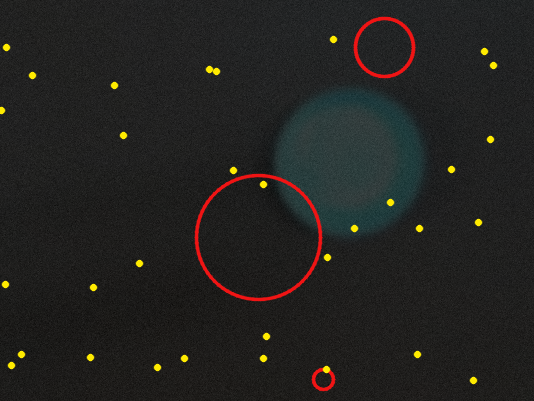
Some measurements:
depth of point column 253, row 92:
594 mm
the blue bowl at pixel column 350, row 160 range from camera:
595 mm
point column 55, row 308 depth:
630 mm
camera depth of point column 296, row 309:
626 mm
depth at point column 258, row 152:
603 mm
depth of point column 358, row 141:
591 mm
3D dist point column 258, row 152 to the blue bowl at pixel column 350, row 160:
79 mm
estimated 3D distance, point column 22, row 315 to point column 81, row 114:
193 mm
